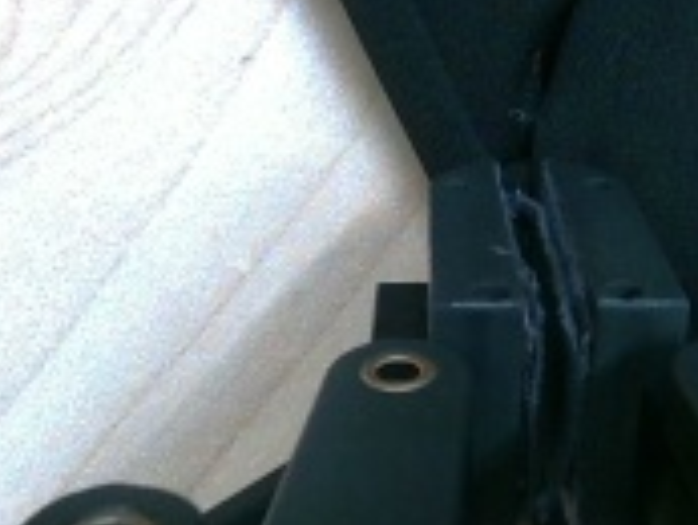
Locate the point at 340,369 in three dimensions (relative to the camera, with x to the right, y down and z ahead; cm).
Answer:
(0.0, 0.9, 7.7)

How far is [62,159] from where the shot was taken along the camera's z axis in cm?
11.4

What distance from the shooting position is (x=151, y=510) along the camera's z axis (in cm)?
6.5

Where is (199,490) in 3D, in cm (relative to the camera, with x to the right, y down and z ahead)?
(-1.7, 2.6, 10.3)

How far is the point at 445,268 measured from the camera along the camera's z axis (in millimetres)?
84

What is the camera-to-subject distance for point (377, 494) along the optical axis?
0.062 m

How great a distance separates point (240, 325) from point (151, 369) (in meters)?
0.011

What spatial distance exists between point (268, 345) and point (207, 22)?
4.5cm

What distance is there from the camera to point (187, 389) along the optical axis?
4.19 inches

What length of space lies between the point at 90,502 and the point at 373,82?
6.7 centimetres

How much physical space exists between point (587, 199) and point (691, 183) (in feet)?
0.064

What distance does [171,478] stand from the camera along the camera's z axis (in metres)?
0.104

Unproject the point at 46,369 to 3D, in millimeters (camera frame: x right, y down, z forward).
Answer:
(-34, 12, 106)

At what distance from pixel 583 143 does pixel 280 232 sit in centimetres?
3.9

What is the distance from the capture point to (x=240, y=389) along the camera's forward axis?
4.21 inches

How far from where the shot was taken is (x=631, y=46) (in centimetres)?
11.1

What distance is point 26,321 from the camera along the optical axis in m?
0.108

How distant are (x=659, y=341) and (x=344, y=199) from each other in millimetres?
50
